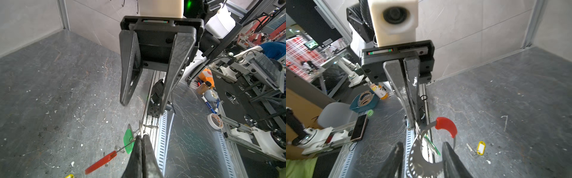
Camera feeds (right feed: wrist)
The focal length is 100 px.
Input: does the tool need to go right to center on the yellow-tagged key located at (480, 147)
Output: Yes
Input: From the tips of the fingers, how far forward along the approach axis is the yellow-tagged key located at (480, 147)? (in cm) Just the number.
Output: 18.2
